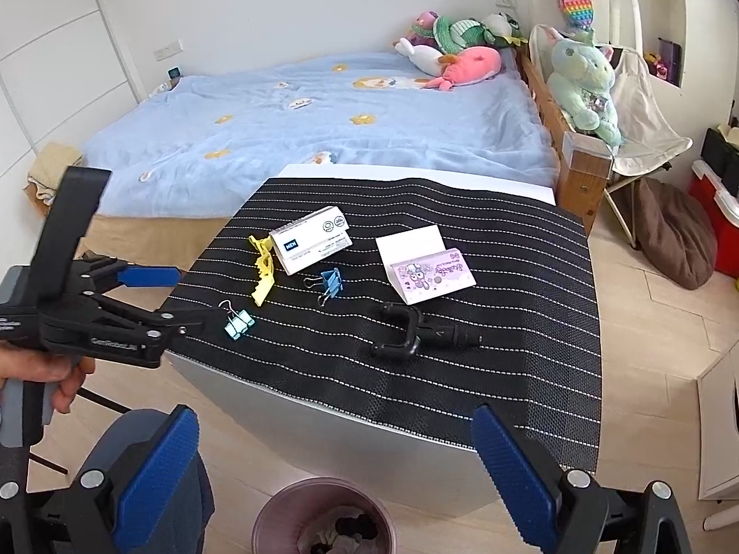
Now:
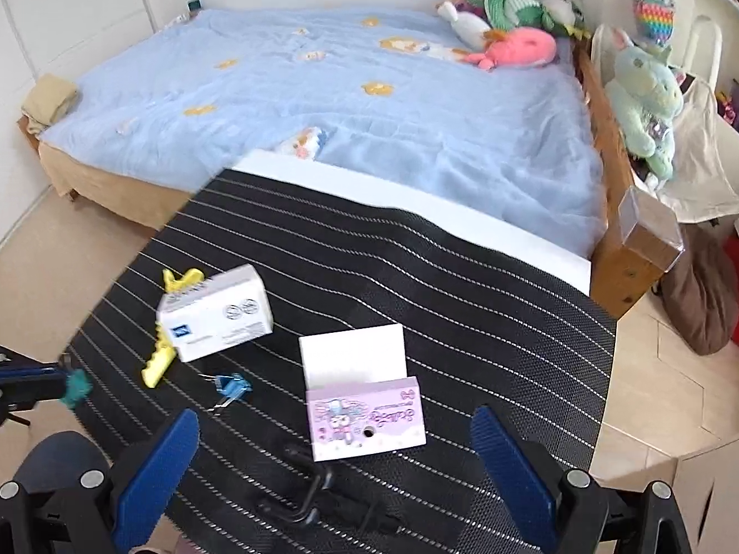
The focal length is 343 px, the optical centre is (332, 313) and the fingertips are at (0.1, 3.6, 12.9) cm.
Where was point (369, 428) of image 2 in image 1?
[437, 278]
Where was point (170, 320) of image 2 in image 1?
[283, 238]
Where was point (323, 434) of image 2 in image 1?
[408, 285]
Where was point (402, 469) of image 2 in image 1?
[466, 310]
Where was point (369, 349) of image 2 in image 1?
[421, 241]
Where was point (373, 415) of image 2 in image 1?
[437, 270]
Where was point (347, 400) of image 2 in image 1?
[418, 263]
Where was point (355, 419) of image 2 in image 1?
[427, 273]
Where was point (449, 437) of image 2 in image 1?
[490, 285]
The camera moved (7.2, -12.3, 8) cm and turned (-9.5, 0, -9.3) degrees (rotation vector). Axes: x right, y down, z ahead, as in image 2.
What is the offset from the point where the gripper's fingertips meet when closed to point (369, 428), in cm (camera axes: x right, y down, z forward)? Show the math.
In image 1: (437, 278)
Lens distortion: small
With the camera's turn undone = (437, 278) rotated by (9.5, 0, 9.3) degrees = (449, 237)
Shift in y = 237 - 428 = -191 px
Pixels from centre = 237 - 313 = -76 px
Depth = (focal length * move down - pixels from centre * move ahead) / shift = (343 * (-12.3) - (-76) * 8) / (-191) = (-4218.9 - (-608)) / (-191) = -3610.9 / (-191) = 18.9 cm
Right of the camera ≈ 2.1 cm
Down from the camera ≈ 6.6 cm
Offset = (right, down, depth) - fingertips = (2.1, 6.6, 18.9) - (0.1, 3.6, 12.9) = (2.0, 3.0, 6.0) cm
If I closed now, would that point be between the fingertips? no
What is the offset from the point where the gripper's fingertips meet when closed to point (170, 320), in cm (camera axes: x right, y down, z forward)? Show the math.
In image 1: (283, 238)
Lens distortion: small
With the camera's turn undone = (283, 238) rotated by (9.5, 0, 9.3) degrees = (299, 168)
Shift in y = 168 - 320 = -152 px
Pixels from centre = 168 - 313 = -145 px
Depth = (focal length * move down - pixels from centre * move ahead) / shift = (343 * (-12.3) - (-145) * 8) / (-152) = (-4218.9 - (-1160)) / (-152) = -3058.9 / (-152) = 20.1 cm
Right of the camera ≈ -10.3 cm
Down from the camera ≈ 0.5 cm
Offset = (right, down, depth) - fingertips = (-10.3, 0.5, 20.1) - (0.1, 3.6, 12.9) = (-10.4, -3.1, 7.2) cm
If I closed now, would that point be between the fingertips? no
